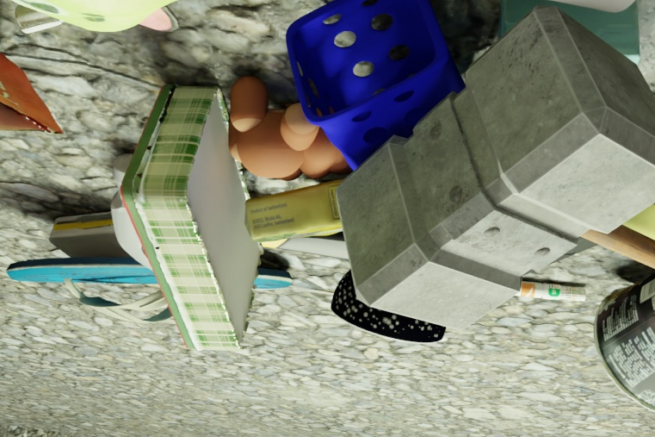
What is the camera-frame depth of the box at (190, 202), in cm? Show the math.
Edge pixels: (164, 86), (227, 350)
Real size across the view: about 21.0 cm
Size in pixels = sqrt((227 - 164)^2 + (350 - 86)^2) = 271 px
Focal length: about 790 px
Distance = focal length * real size / size in pixels = 790 * 21.0 / 271 = 61.2 cm
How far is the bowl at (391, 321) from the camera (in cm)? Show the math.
Edge pixels: (339, 281), (439, 340)
Real size across the view: about 11.8 cm
Size in pixels = sqrt((439 - 339)^2 + (340 - 281)^2) = 116 px
Distance = focal length * real size / size in pixels = 790 * 11.8 / 116 = 80.4 cm
